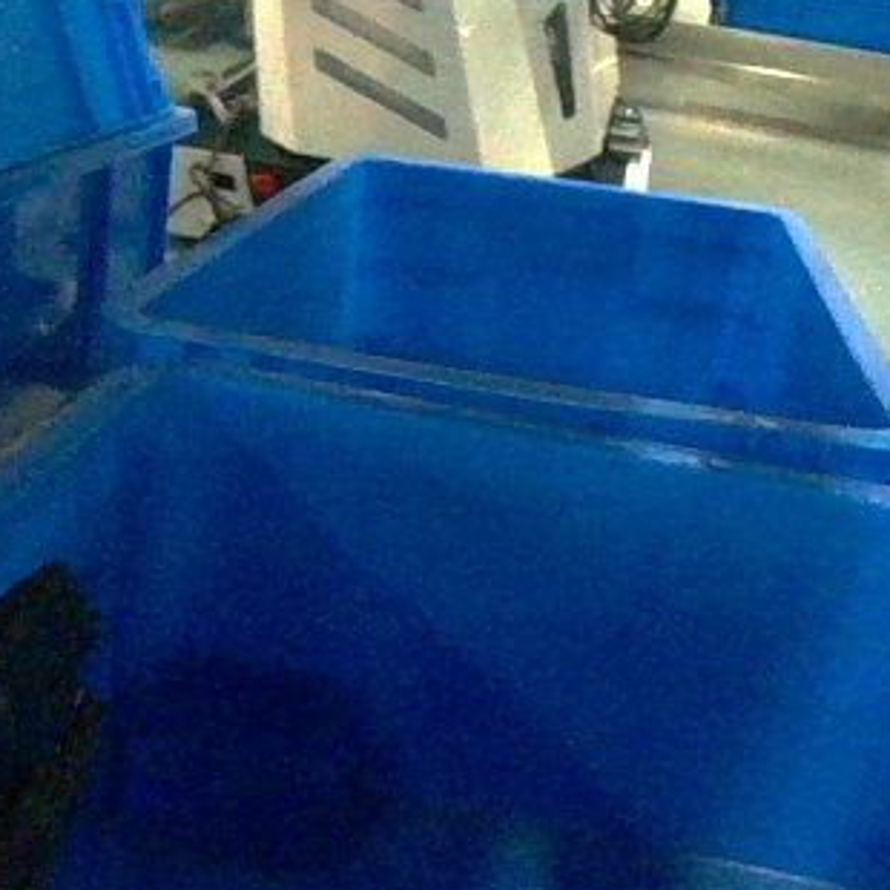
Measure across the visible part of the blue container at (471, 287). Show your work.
True span ≈ 31.8 cm
Edges: (212, 244), (883, 356)
Apparent span = √((883 − 212)² + (356 − 244)²) = 680 px
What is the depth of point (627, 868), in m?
0.43
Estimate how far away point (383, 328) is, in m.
0.83
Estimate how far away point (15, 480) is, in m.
0.33
